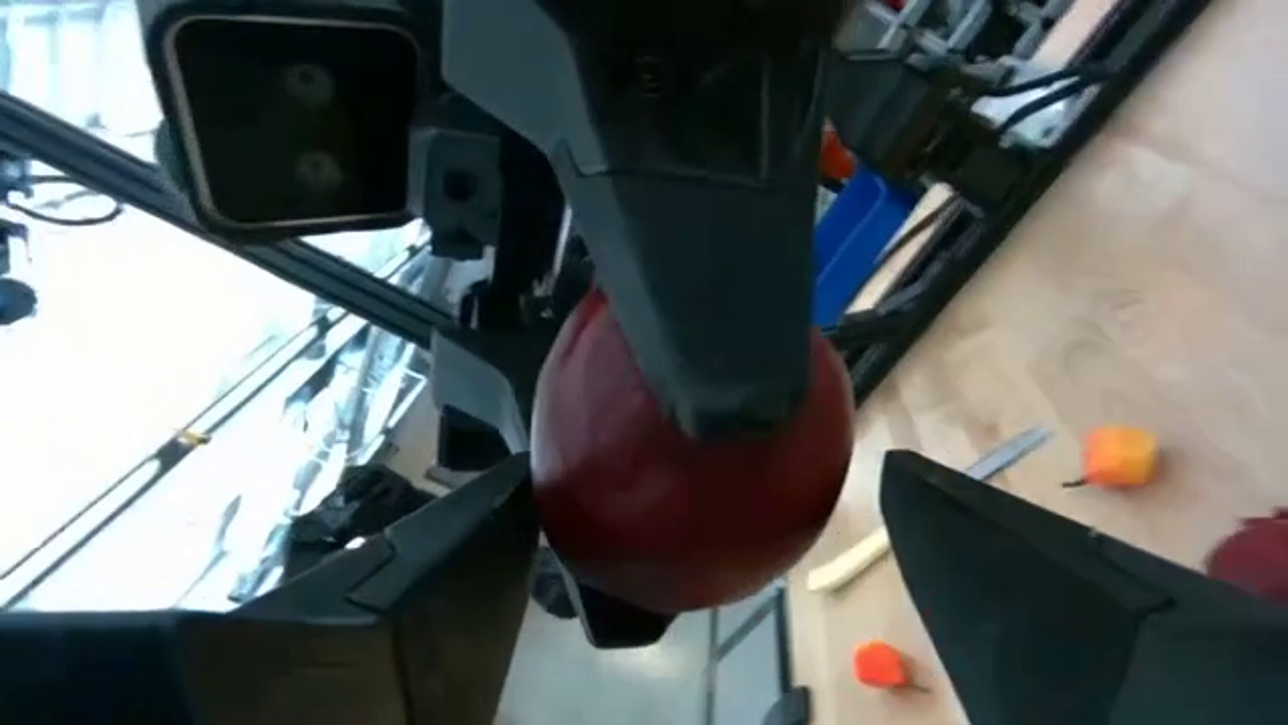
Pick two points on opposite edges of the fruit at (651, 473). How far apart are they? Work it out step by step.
Actual size: about 4.1 cm
Edges: (531, 451), (834, 507)
Size in the image = sqrt((834 - 531)^2 + (507 - 451)^2) = 308 px
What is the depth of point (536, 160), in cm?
13.6
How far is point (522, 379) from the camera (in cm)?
13.2
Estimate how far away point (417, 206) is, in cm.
14.6
